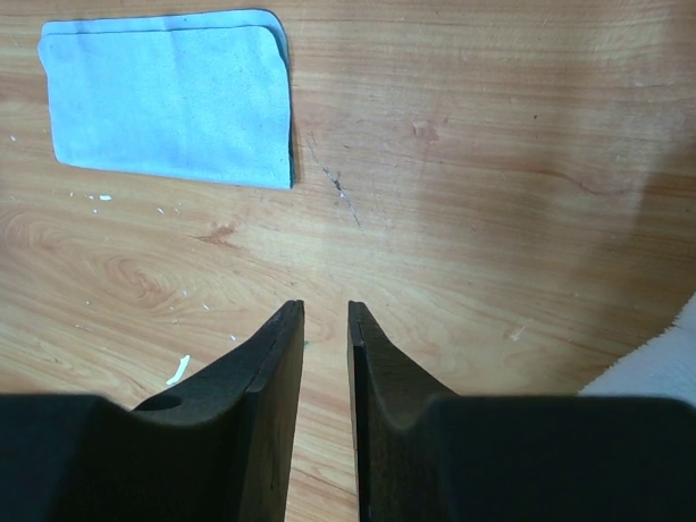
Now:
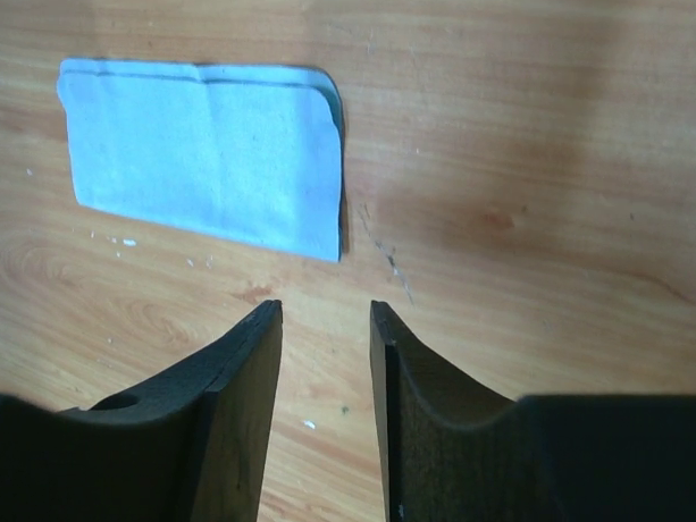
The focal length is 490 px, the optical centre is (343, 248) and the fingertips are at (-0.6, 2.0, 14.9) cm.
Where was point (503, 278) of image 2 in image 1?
[434, 189]
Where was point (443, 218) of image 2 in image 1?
[378, 137]
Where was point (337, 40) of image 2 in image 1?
out of view
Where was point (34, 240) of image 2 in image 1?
[17, 206]
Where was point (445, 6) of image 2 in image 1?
out of view
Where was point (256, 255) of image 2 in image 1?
[219, 195]
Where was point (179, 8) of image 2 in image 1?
out of view
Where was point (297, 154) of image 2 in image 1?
[251, 91]
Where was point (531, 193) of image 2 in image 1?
[451, 104]
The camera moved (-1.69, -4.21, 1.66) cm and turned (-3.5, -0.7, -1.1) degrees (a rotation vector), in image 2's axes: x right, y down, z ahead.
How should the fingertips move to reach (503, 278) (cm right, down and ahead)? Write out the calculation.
In image 1: (434, 189)
Lens distortion: small
Without the rotation = (434, 189) rotated by (3.5, 0.7, 1.1) degrees = (442, 160)
Shift in y = 160 - 278 = -118 px
Pixels from centre = 160 - 248 = -88 px
Depth = (focal length * move down - pixels from centre * move ahead) / shift = (490 * (-4.21) - (-88) * 1.66) / (-118) = (-2062.9 - (-146.08)) / (-118) = -1916.82 / (-118) = 16.2 cm
Right of the camera = (x - centre x) * depth / focal length = (503 - 343) * 16.2 / 490 = 5.3 cm
Down from the camera = (y - centre y) * depth / focal length = (278 - 248) * 16.2 / 490 = 1.0 cm
Offset = (right, down, depth) - fingertips = (5.3, 1.0, 16.2) - (-0.6, 2.0, 14.9) = (5.9, -1.0, 1.3) cm
Would closing now pinch that exact spot? no
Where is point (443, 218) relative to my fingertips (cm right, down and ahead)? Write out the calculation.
In image 1: (378, 137)
Lens distortion: small
Without the rotation = (378, 137) rotated by (3.5, 0.7, 1.1) degrees = (387, 106)
Shift in y = 106 - 218 = -112 px
Pixels from centre = 106 - 248 = -142 px
Depth = (focal length * move down - pixels from centre * move ahead) / shift = (490 * (-4.21) - (-142) * 1.66) / (-112) = (-2062.9 - (-235.72)) / (-112) = -1827.18 / (-112) = 16.3 cm
Right of the camera = (x - centre x) * depth / focal length = (443 - 343) * 16.3 / 490 = 3.3 cm
Down from the camera = (y - centre y) * depth / focal length = (218 - 248) * 16.3 / 490 = -1.0 cm
Offset = (right, down, depth) - fingertips = (3.3, -1.0, 16.3) - (-0.6, 2.0, 14.9) = (3.9, -3.0, 1.4) cm
Would closing now pinch that exact spot? no
